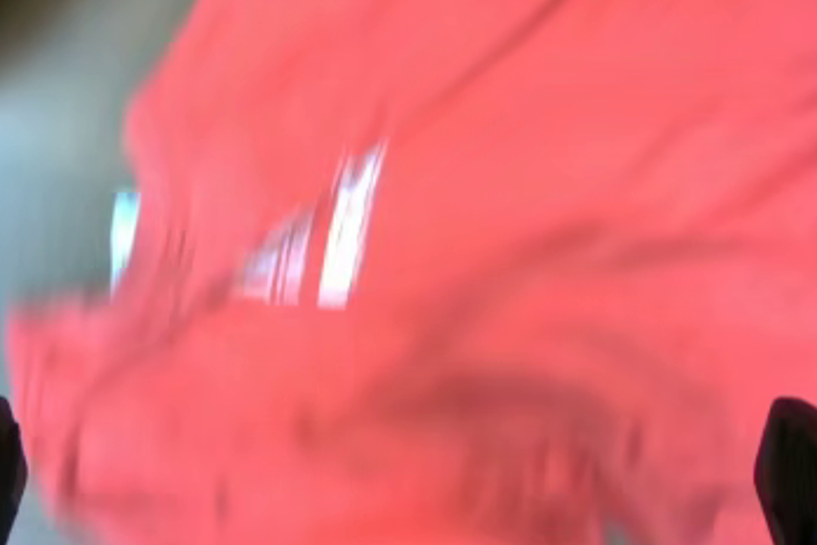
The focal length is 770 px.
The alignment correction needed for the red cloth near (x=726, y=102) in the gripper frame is 18 cm right and 8 cm down.
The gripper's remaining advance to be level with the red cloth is 32 cm.
